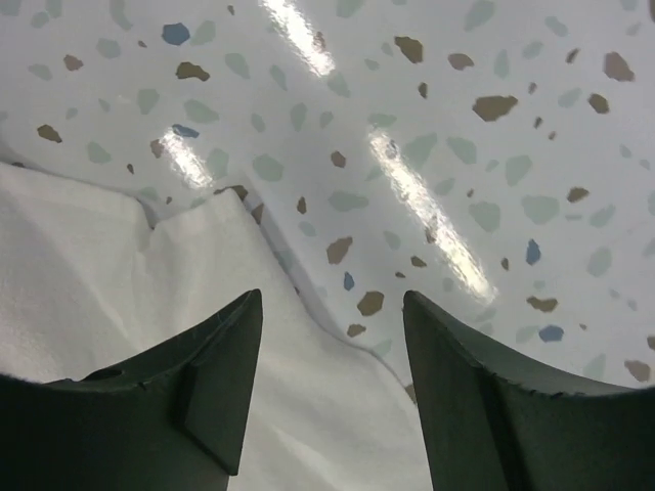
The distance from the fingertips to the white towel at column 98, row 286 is 19.1 cm.
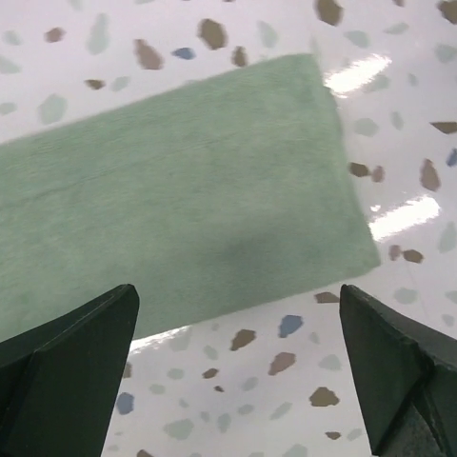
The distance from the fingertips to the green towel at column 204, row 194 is 9.8 cm.
